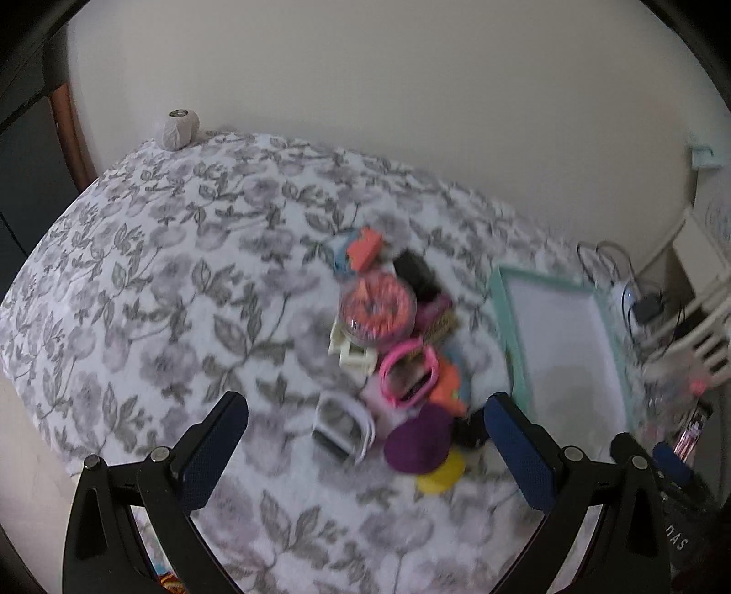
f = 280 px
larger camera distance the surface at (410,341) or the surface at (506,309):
The surface at (506,309)
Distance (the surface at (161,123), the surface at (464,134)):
65 cm
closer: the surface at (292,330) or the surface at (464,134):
The surface at (292,330)
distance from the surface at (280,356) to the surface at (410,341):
13 cm
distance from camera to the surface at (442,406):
24 cm
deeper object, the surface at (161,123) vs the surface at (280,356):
The surface at (161,123)
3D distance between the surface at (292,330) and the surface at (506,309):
25 cm
